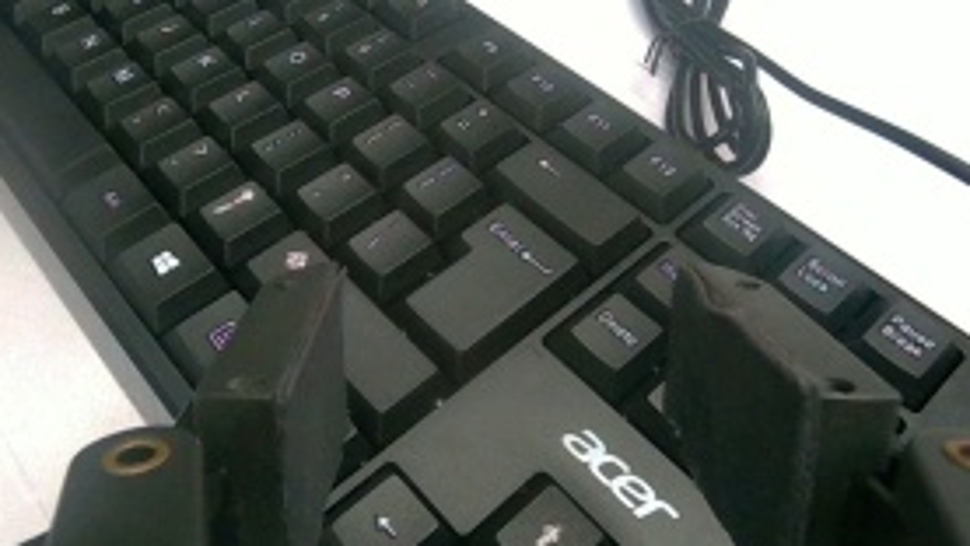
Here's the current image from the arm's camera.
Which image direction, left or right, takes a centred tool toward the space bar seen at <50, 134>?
left
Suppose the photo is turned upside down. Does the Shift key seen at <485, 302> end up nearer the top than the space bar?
yes
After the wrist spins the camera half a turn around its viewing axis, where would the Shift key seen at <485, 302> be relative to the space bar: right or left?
left
